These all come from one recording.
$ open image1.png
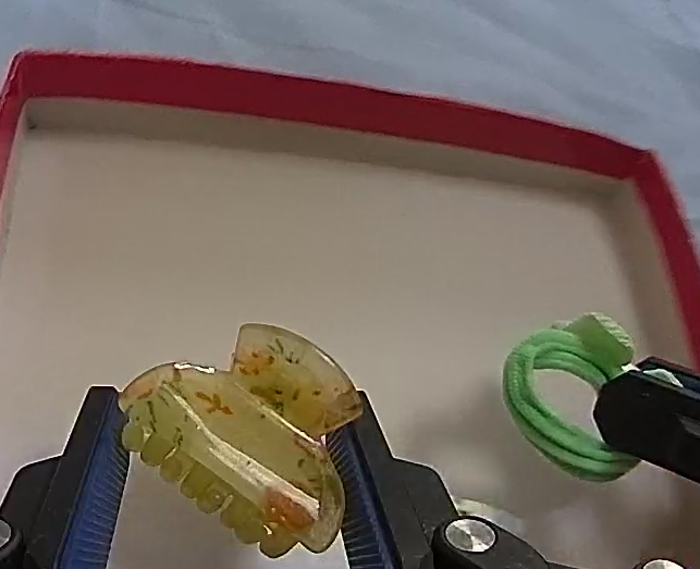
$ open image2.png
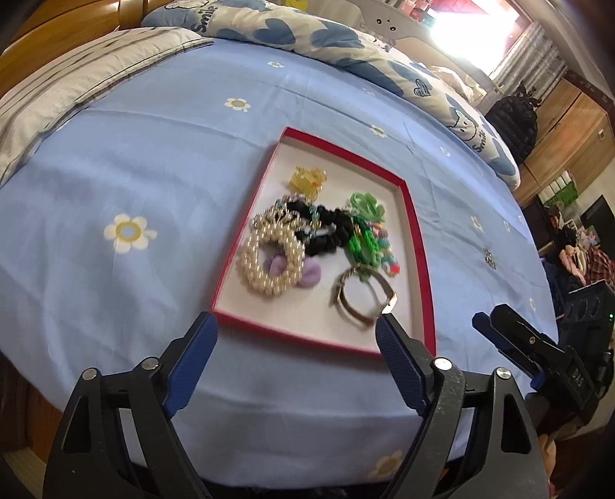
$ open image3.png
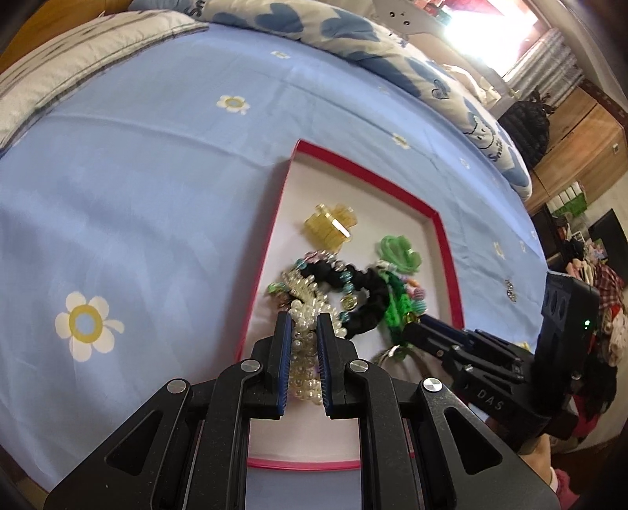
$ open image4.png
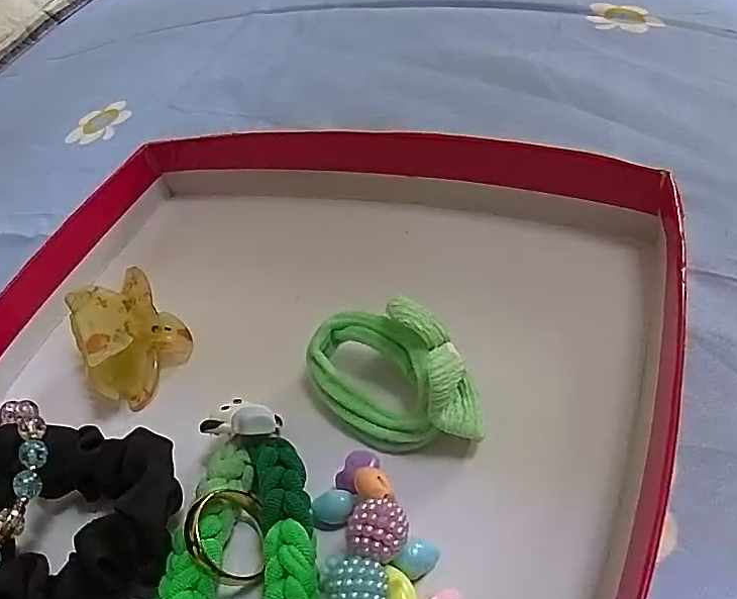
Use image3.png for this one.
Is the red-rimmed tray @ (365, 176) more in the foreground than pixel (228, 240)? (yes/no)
no

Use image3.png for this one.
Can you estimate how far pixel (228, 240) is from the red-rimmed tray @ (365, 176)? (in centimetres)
approx. 18.1cm

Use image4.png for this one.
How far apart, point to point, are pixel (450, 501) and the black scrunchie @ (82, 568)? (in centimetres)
approx. 8.9cm

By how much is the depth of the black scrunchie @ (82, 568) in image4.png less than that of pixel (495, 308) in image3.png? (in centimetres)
18.5cm

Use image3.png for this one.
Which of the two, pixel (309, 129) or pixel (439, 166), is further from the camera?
pixel (439, 166)

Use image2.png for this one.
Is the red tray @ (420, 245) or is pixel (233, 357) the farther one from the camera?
the red tray @ (420, 245)

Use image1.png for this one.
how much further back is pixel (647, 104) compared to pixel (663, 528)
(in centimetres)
approx. 9.1cm

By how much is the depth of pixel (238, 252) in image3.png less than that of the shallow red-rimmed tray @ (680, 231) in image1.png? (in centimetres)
3.2cm

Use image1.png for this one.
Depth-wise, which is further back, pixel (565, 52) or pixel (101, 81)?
pixel (565, 52)

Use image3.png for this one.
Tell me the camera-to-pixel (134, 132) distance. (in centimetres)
approx. 18.6cm

